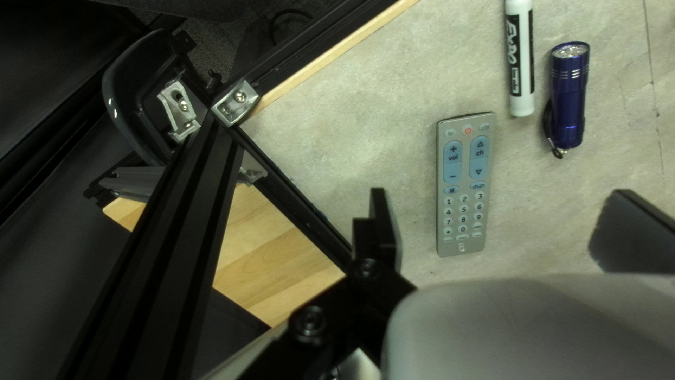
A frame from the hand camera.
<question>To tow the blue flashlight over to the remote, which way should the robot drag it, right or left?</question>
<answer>Left</answer>
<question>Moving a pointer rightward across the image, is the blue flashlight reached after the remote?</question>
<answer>Yes</answer>
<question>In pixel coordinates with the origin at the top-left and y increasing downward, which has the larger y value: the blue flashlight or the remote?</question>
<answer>The remote</answer>
